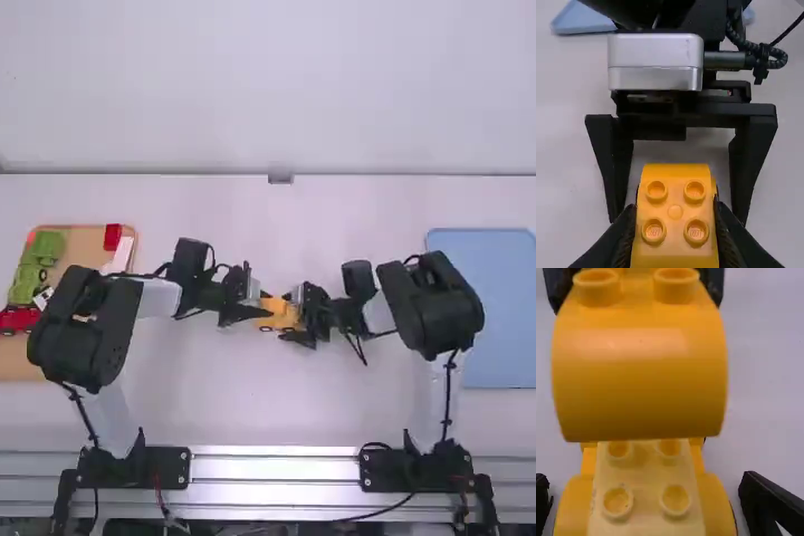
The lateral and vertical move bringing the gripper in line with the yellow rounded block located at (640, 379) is 0.1 centimeters to the left and 5.9 centimeters up.
